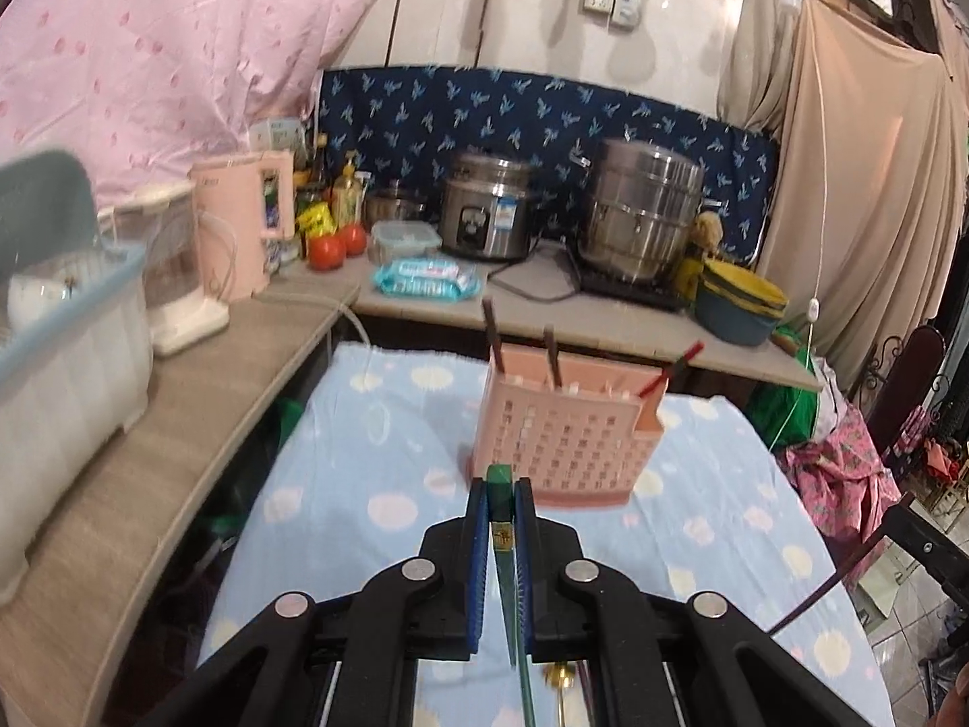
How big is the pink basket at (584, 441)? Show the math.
Actual span ≈ 15.7 cm
Opposite edges: (557, 506), (581, 356)
Span in the image = √((581 - 557)² + (506 - 356)²) = 152 px
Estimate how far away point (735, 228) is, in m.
1.048
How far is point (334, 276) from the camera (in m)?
0.795
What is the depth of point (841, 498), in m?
0.800
